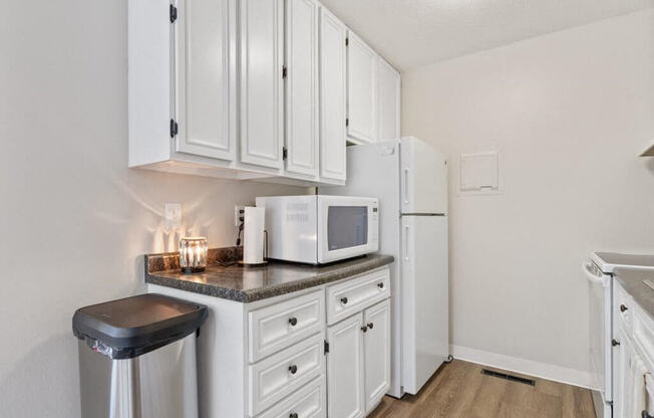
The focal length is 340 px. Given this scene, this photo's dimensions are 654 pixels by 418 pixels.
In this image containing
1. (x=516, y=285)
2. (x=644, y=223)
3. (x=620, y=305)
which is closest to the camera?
(x=620, y=305)

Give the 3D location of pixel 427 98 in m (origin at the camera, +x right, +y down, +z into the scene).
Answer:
(0.87, -0.95, 2.91)

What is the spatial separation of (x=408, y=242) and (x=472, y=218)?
0.87 metres

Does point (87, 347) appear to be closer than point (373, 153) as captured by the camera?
Yes

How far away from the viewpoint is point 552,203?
2.41 meters

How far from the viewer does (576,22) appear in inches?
90.1

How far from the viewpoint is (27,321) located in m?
1.17

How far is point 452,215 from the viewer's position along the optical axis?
2.78 metres

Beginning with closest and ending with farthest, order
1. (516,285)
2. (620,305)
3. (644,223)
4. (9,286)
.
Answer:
1. (9,286)
2. (620,305)
3. (644,223)
4. (516,285)

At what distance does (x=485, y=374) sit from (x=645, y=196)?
5.16ft

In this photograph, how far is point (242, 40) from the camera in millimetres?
1492

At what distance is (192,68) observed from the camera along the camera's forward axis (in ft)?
4.26

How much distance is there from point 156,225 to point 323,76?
1.23m

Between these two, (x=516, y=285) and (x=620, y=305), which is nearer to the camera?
(x=620, y=305)

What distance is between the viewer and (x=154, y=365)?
108 centimetres

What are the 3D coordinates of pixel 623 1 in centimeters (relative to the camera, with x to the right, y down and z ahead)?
(181, -127, 207)

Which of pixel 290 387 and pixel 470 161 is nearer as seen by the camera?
pixel 290 387

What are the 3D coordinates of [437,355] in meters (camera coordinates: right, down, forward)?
(0.80, 1.06, 2.45)

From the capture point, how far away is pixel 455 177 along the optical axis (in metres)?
2.76

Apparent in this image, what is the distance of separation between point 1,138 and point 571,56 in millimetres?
3157

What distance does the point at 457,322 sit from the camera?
108 inches

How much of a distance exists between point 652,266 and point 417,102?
1966 millimetres

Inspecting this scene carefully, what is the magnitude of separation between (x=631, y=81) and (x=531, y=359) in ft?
6.54
